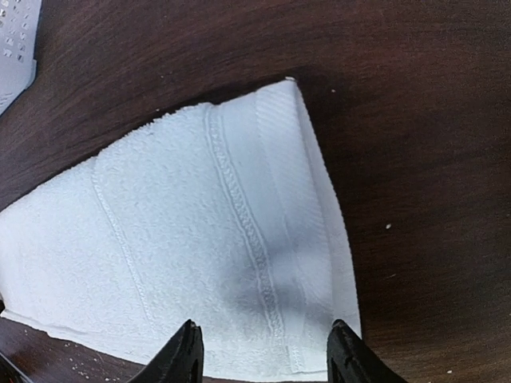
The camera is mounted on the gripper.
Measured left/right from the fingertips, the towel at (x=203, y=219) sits 24mm to the left.
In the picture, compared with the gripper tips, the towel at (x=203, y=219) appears higher.
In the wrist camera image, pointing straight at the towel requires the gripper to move up.
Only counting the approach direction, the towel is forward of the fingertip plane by 28mm.
